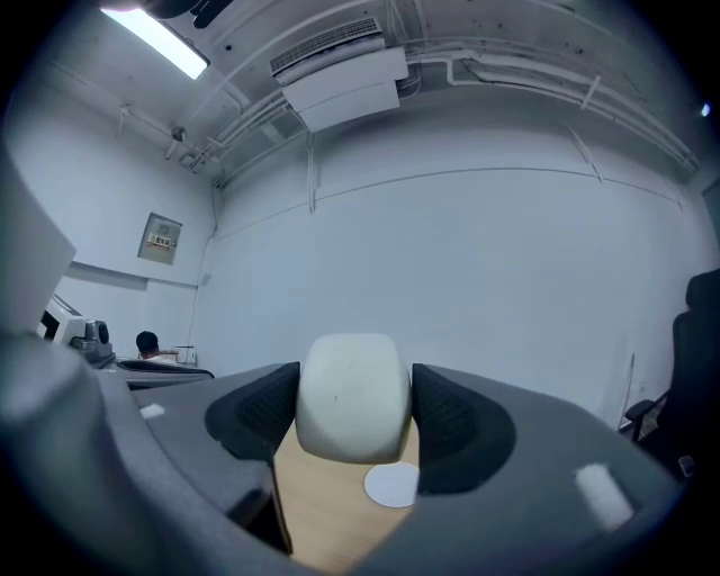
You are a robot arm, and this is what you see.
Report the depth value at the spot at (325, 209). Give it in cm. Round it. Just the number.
118
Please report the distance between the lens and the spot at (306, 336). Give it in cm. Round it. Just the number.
107
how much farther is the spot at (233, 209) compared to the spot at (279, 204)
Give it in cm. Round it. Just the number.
29
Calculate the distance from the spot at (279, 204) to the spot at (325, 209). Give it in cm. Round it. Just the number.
53
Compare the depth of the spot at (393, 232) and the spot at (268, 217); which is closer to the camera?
spot at (393, 232)
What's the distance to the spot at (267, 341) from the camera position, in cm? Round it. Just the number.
118
